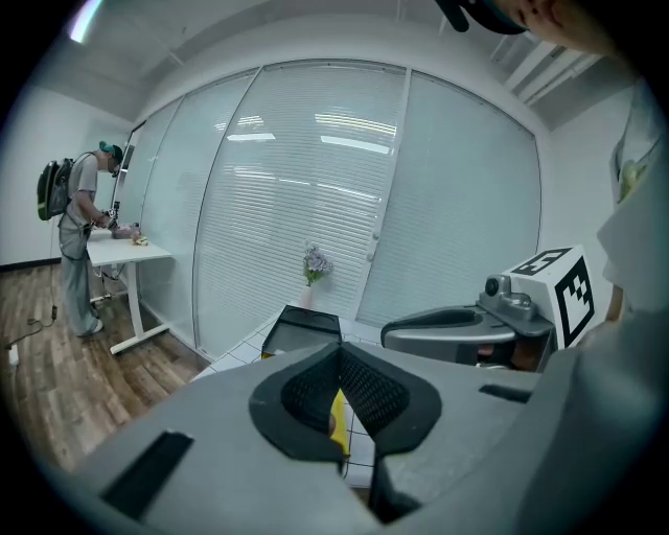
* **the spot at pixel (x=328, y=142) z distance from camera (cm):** 70
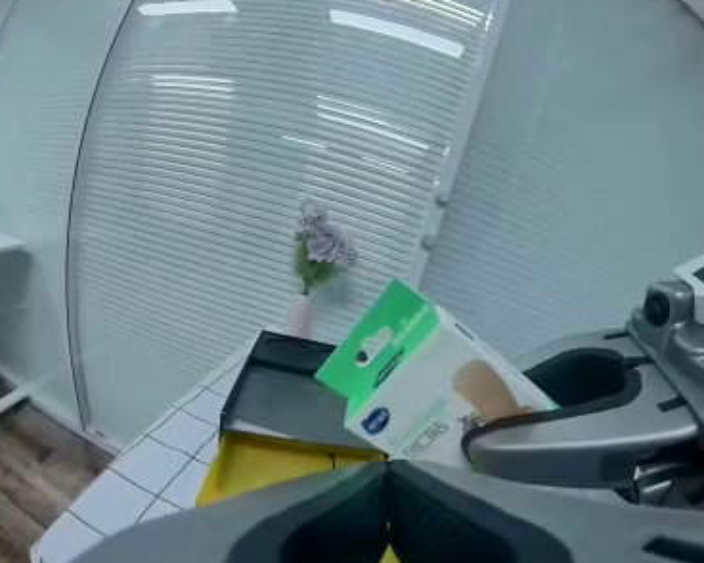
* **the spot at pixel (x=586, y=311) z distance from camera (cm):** 67
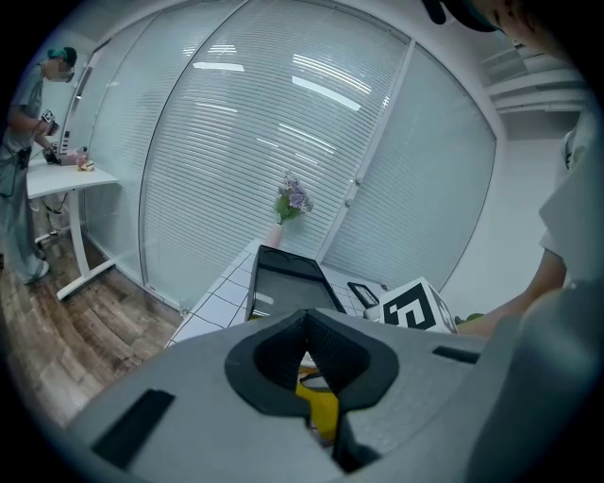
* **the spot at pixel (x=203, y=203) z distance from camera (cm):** 59
